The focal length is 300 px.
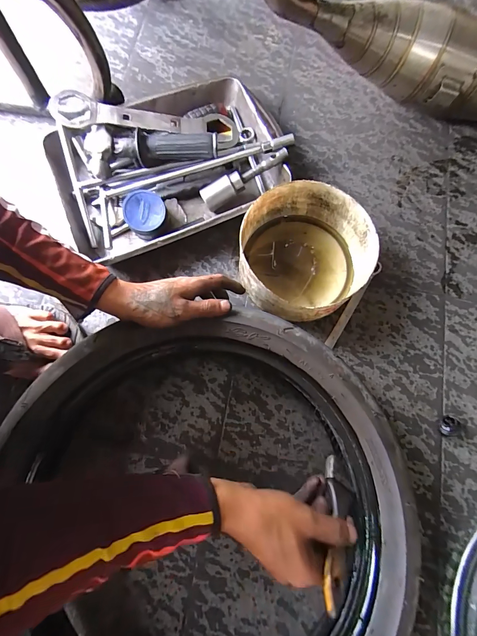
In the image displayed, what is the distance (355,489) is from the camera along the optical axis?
1.108 ft

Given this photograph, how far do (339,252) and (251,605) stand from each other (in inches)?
18.89

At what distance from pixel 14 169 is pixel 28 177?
0.026 meters

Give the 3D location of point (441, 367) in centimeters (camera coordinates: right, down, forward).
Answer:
(29.2, 7.1, 43.7)

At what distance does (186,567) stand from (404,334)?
42.7cm

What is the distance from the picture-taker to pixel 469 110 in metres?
0.481

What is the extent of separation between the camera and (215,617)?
36.1 centimetres

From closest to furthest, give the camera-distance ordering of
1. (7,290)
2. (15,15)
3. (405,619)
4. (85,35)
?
(405,619)
(85,35)
(7,290)
(15,15)

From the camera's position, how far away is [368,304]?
45.6cm

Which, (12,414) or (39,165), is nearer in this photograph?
(12,414)

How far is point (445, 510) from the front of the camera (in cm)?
39.3

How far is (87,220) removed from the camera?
472 mm

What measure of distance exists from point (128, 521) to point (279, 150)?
48.4 cm

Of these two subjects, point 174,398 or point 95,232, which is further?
point 95,232

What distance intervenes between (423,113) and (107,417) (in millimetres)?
714

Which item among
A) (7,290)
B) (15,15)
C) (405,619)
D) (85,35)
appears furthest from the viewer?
(15,15)

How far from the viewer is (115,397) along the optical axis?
1.387 ft

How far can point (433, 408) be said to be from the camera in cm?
42.2

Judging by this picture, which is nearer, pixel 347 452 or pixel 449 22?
pixel 347 452

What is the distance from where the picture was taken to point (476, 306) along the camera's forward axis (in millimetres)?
459

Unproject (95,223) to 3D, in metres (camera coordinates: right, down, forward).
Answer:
(-0.224, -0.148, 0.475)

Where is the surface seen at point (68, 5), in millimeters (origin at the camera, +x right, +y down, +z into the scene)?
(-208, -381, 369)

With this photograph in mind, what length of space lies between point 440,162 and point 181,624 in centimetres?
77.0
